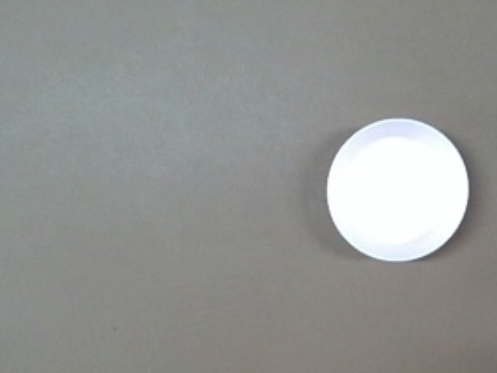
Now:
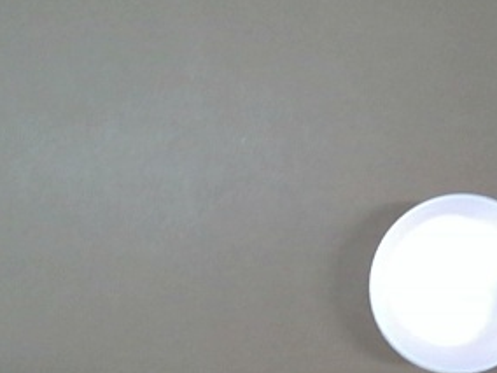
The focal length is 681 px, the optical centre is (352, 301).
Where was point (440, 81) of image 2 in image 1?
[383, 27]
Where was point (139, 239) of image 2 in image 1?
[145, 161]
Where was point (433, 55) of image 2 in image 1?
[377, 6]
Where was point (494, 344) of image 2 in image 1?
[428, 239]
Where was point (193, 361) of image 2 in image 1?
[191, 260]
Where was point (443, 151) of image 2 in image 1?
[387, 85]
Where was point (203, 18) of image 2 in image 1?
out of view
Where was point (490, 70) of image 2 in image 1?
[424, 18]
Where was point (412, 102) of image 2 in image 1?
[361, 45]
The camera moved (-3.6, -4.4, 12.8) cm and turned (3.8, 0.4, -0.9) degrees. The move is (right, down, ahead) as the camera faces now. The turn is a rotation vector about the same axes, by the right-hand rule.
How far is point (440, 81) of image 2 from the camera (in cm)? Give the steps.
Same point in image 1: (383, 27)
Lens distortion: small
Without the rotation = (383, 27) rotated by (-3.8, -0.4, 0.9) degrees = (381, 79)
Parallax in x = 381 - 440 = -59 px
Pixels from centre = 381 - 352 = 29 px
Depth = (focal length * move right - pixels from centre * move ahead) / parallax = (681 * (-3.6) - 29 * 12.8) / (-59) = (-2451.6 - 371.2) / (-59) = -2822.8 / (-59) = 47.8 cm
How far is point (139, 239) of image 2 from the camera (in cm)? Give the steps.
Same point in image 1: (145, 161)
Lens distortion: small
Without the rotation = (145, 161) rotated by (-3.8, -0.4, 0.9) degrees = (144, 204)
Parallax in y = 204 - 239 = -35 px
Pixels from centre = 204 - 301 = -97 px
Depth = (focal length * move down - pixels from centre * move ahead) / parallax = (681 * (-4.4) - (-97) * 12.8) / (-35) = (-2996.4 - (-1241.6)) / (-35) = -1754.8 / (-35) = 50.1 cm
